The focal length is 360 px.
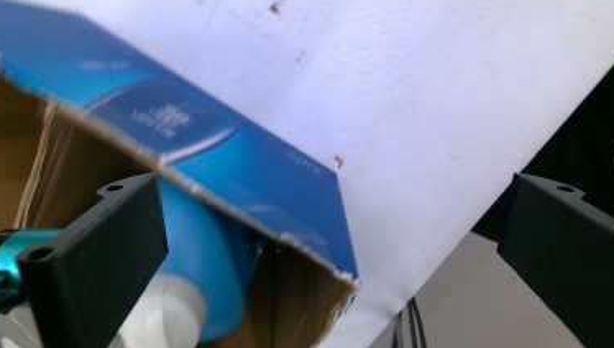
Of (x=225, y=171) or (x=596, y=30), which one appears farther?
(x=596, y=30)

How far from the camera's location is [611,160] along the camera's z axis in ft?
1.319

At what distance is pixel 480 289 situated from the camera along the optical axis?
1111 millimetres

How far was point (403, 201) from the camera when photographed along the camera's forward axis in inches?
13.06

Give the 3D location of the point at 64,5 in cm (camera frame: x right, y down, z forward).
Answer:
(-19.0, -13.2, 27.4)

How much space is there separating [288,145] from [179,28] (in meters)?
0.127

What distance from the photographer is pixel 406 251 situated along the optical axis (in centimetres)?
34.9

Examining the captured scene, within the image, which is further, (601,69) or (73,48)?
(601,69)

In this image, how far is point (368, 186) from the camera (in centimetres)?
32.6

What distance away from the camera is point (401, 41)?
0.947ft

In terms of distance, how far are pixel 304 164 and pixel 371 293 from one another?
16.6cm

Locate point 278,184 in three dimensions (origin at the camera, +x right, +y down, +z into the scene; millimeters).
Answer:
(-17, 6, 209)

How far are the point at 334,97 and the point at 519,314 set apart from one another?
46.60 inches

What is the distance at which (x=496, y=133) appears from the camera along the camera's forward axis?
31.4 centimetres

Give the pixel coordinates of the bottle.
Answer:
(202,260)

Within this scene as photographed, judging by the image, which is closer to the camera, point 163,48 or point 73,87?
point 73,87

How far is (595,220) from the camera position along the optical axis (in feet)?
0.237

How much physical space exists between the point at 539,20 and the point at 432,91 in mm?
97
